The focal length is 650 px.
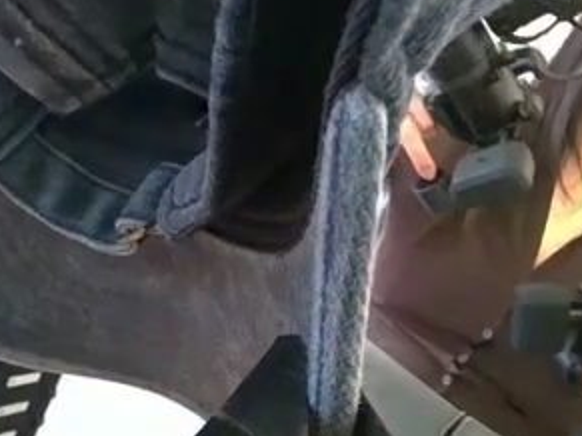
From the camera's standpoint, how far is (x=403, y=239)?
685 mm

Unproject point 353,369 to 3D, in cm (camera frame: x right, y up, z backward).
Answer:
(0.7, -1.8, -7.6)

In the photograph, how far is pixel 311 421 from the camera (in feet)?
0.239

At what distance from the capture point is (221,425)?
0.068 metres

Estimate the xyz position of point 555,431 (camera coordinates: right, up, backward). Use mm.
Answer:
(265, -216, -664)

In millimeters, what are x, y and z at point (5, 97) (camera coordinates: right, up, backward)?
(-71, 30, -156)

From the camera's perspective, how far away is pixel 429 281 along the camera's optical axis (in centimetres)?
67.9

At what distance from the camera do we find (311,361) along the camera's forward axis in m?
0.079

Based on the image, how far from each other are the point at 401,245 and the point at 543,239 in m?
0.137

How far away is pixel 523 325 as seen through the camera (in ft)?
1.742

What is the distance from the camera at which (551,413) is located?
0.654 m

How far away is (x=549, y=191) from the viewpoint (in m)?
0.647

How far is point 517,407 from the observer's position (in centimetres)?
66.0

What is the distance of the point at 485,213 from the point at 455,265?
0.196ft
